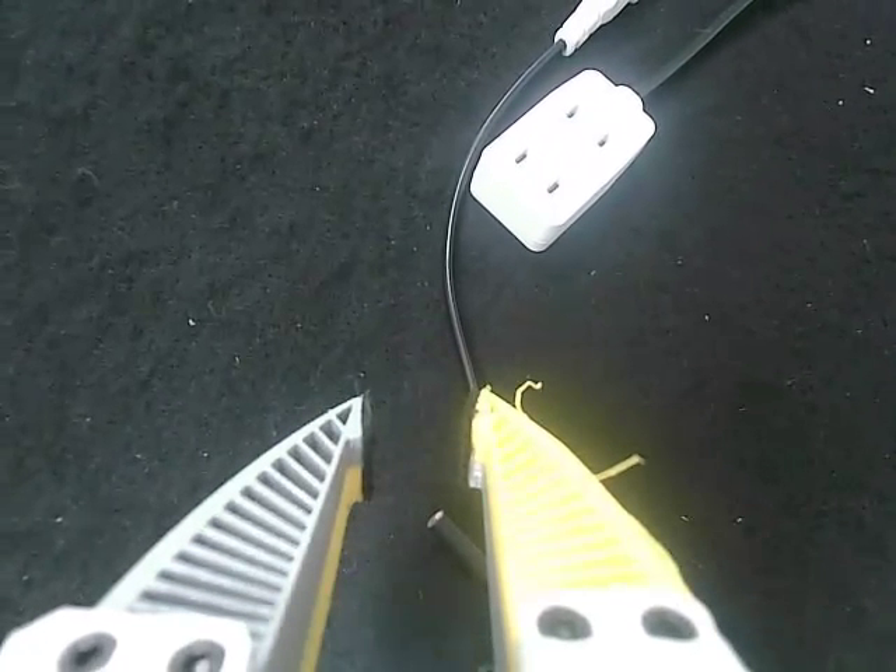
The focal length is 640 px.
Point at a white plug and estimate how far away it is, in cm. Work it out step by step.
Pixel: (555, 161)
Endpoints: (496, 217), (629, 89)
Apparent span = sqrt((629 - 496)^2 + (217 - 89)^2) = 185 px
True span ≈ 5.2 cm
Distance = focal length * true span / apparent span = 640 * 5.2 / 185 = 18.0 cm
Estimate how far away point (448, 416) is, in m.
0.17
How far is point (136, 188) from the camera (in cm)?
17.7
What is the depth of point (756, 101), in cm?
20.6
